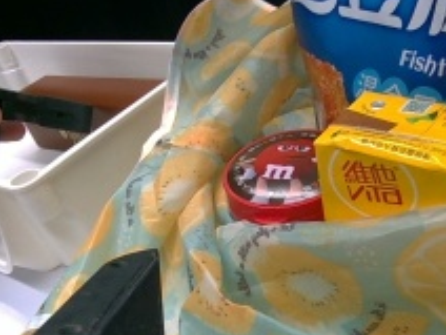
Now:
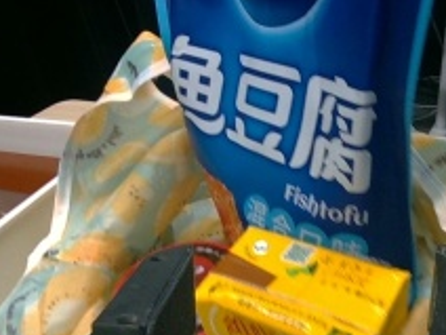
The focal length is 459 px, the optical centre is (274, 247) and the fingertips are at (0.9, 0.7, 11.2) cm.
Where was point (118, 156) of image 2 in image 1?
[223, 56]
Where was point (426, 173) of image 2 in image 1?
out of view
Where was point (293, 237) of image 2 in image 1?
[409, 97]
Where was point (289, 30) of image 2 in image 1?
out of view
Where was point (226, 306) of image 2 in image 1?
[348, 148]
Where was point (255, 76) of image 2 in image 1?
out of view
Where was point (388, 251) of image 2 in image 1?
out of view
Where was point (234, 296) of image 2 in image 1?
[356, 139]
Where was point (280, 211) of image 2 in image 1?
[393, 80]
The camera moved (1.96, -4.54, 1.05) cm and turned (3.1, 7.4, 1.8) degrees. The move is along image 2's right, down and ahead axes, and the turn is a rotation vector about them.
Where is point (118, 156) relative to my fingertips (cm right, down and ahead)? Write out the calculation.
In image 1: (223, 56)
Lens distortion: small
Without the rotation = (223, 56) rotated by (-3.1, -7.4, -1.8) degrees = (158, 83)
Parallax in y = 83 - 156 = -73 px
Pixels from centre = 83 - 247 = -164 px
Depth = (focal length · move down - pixels from centre · move ahead) / parallax = (459 · (-4.54) - (-164) · 1.05) / (-73) = (-2083.86 - (-172.2)) / (-73) = -1911.66 / (-73) = 26.2 cm
Right of the camera = (x - centre x) · depth / focal length = (118 - 274) · 26.2 / 459 = -8.9 cm
Down from the camera = (y - centre y) · depth / focal length = (156 - 247) · 26.2 / 459 = -5.2 cm
Offset = (right, down, depth) - fingertips = (-8.9, -5.2, 26.2) - (0.9, 0.7, 11.2) = (-9.8, -5.9, 15.0) cm
Would the fingertips close on that exact spot? no
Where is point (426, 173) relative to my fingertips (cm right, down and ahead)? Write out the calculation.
In image 1: out of view, so can't triangulate
Depth by eye ≈ 16.7 cm
Right of the camera = (x - centre x) · depth / focal length = (426 - 274) · 16.7 / 459 = 5.5 cm
Down from the camera = (y - centre y) · depth / focal length = (173 - 247) · 16.7 / 459 = -2.7 cm
Offset = (right, down, depth) - fingertips = (5.5, -2.7, 16.7) - (0.9, 0.7, 11.2) = (4.6, -3.4, 5.5) cm
Would the fingertips close on that exact spot? no
